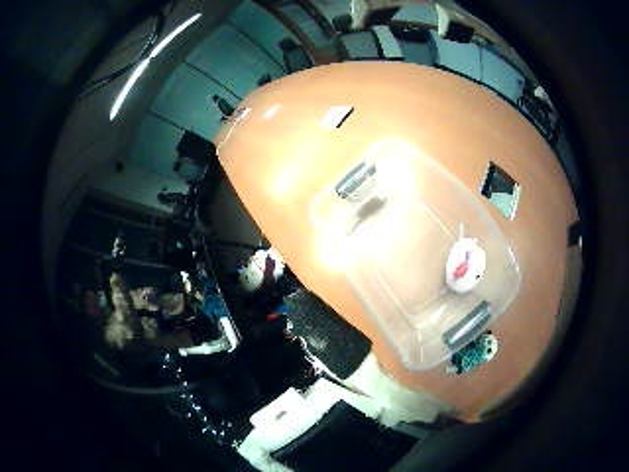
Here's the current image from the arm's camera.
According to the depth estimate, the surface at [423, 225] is 37 cm from the camera.
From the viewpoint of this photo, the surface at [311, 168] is 65 cm away.
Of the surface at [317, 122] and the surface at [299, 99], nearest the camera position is the surface at [317, 122].
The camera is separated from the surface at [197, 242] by 88 cm.
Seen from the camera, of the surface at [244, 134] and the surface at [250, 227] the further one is the surface at [250, 227].
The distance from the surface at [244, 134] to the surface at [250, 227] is 136 cm.
